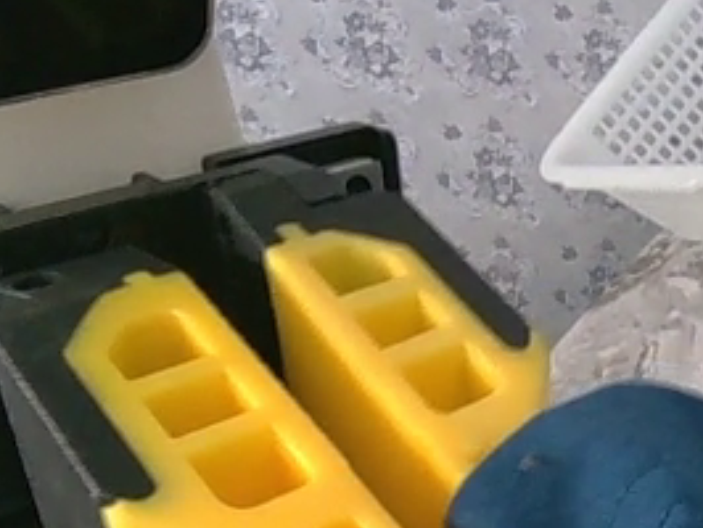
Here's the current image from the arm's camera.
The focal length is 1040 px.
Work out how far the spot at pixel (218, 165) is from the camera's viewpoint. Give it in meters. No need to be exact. 0.17 m
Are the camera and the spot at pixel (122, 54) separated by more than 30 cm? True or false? False
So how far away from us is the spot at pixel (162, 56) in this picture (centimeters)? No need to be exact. 16 cm
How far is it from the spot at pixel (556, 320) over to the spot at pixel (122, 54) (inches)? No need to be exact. 26 in
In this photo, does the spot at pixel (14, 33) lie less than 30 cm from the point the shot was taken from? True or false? True
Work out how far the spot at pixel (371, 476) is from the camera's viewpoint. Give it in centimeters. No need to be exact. 13 cm
